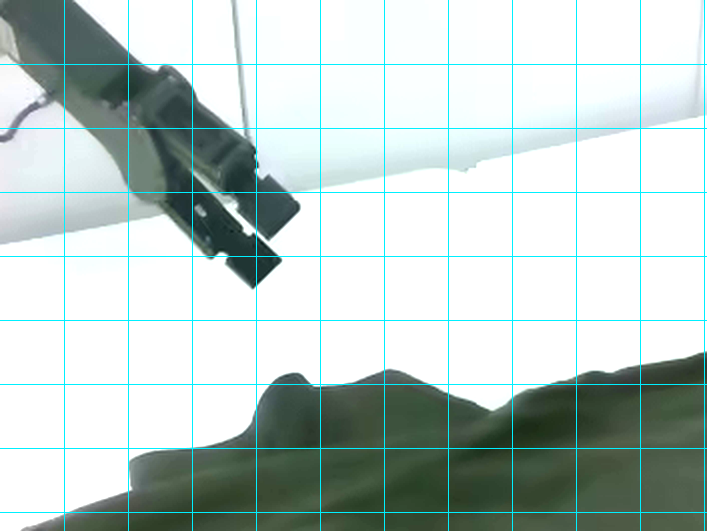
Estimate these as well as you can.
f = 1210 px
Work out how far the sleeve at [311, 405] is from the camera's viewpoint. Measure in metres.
0.580 meters
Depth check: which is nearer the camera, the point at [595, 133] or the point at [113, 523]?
the point at [113, 523]
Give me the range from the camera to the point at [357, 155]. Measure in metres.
0.915 meters
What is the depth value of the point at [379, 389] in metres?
0.593 meters
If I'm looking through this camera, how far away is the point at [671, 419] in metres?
0.551 meters
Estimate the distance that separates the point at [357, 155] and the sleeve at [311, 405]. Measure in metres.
0.367 meters
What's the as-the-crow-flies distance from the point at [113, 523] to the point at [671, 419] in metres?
0.251 meters
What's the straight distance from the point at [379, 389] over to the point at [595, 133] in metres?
0.464 meters
